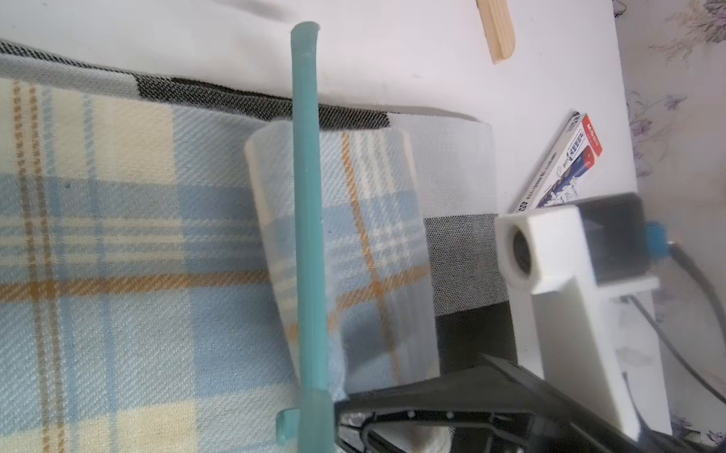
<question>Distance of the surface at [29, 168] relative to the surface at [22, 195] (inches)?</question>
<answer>0.4 inches</answer>
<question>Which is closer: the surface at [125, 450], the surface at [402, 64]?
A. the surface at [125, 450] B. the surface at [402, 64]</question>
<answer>A. the surface at [125, 450]</answer>
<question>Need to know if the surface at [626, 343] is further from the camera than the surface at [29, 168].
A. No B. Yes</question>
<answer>B. Yes</answer>
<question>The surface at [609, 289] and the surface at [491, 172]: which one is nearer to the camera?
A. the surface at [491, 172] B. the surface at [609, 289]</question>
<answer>B. the surface at [609, 289]</answer>
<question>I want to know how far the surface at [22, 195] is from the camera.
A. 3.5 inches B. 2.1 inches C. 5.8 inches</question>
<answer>C. 5.8 inches</answer>
